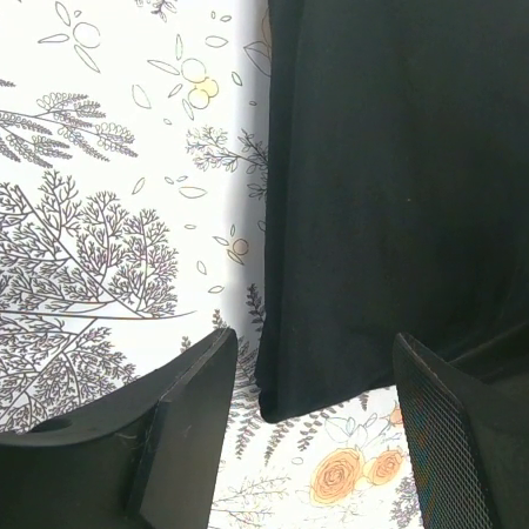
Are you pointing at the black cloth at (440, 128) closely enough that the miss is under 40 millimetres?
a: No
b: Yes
a
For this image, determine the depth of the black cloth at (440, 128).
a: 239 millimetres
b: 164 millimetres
a
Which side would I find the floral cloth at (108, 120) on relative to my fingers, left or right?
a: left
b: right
a
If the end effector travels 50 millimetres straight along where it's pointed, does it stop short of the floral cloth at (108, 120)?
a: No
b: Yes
b
